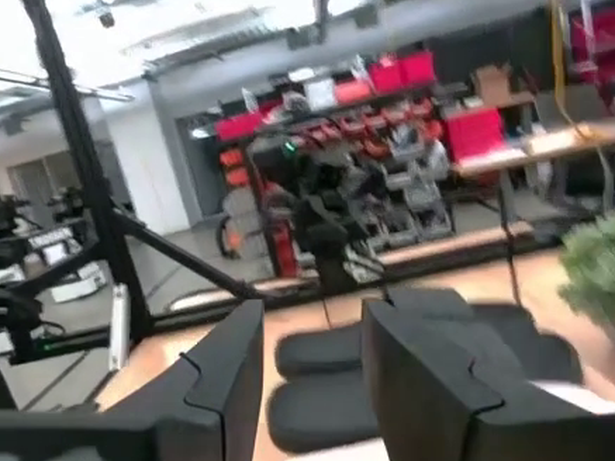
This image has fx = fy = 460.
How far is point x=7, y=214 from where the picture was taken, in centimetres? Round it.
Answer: 332 centimetres
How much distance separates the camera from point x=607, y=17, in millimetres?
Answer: 4430 millimetres
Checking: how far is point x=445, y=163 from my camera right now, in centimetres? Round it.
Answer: 224 centimetres
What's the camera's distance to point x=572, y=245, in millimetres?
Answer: 457 millimetres
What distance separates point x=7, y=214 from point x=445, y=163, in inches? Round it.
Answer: 125 inches
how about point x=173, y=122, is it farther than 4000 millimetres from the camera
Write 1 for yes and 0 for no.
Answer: 1
